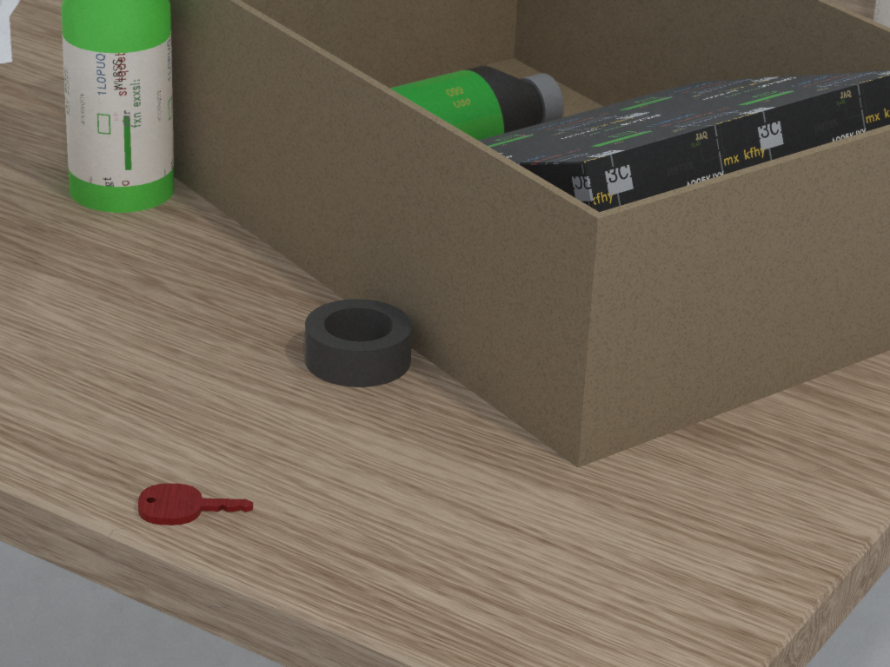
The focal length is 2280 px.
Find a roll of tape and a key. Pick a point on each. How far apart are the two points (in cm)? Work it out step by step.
Roll of tape: at (358, 343), depth ≈ 103.2 cm
Key: at (182, 504), depth ≈ 94.0 cm
Difference across the image ≈ 9.6 cm
Depth difference = 103.2 - 94.0 = 9.2 cm
Distance = sqrt(difference across the image^2 + depth difference^2) = sqrt(9.6^2 + 9.2^2) = 13.3 cm
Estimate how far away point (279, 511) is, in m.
0.944
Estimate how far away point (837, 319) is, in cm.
105.0
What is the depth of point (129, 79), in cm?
114.6
